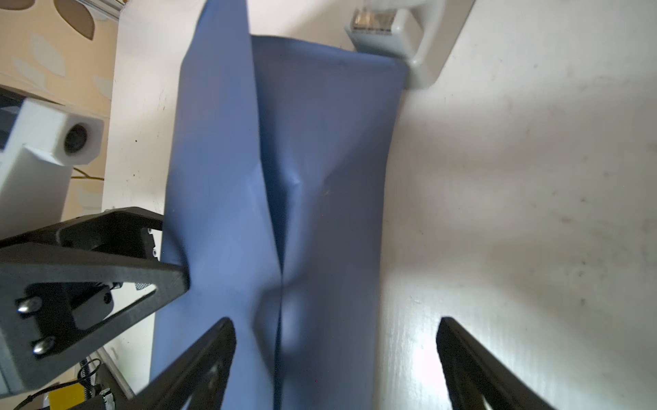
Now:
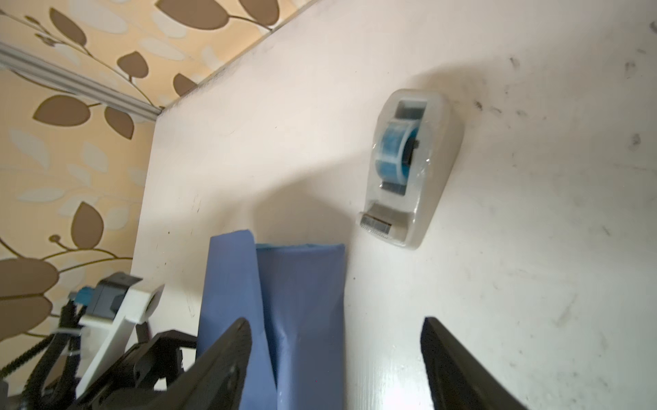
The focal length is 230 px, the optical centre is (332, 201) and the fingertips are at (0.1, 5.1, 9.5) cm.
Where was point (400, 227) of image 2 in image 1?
[412, 16]
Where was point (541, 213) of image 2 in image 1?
out of view
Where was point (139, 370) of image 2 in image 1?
[73, 241]
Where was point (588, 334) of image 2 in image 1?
out of view
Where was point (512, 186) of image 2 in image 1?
out of view
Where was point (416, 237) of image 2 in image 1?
[437, 54]
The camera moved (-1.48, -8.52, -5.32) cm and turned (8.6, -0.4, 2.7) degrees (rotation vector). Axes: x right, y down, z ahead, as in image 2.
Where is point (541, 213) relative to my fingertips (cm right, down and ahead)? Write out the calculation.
Same point in image 1: out of view, so can't triangulate
Estimated depth ≈ 15.9 cm
Right of the camera = (x - centre x) * depth / focal length = (541 - 332) * 15.9 / 230 = 14.4 cm
Down from the camera = (y - centre y) * depth / focal length = (213 - 201) * 15.9 / 230 = 0.8 cm
From the fingertips = (right, down, depth) - fingertips = (14.4, 0.8, 15.9) - (0.1, 5.1, 9.5) = (14.3, -4.3, 6.4) cm
Would closing now pinch that exact spot? no
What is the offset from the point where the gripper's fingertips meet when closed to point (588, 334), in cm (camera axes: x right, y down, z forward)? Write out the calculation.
Same point in image 1: out of view, so can't triangulate
Estimated depth ≈ 13.9 cm
Right of the camera ≈ 15.5 cm
Down from the camera ≈ 7.6 cm
From the fingertips = (right, down, depth) - fingertips = (15.5, 7.6, 13.9) - (0.1, 5.1, 9.5) = (15.4, 2.5, 4.4) cm
Would closing now pinch that exact spot? no
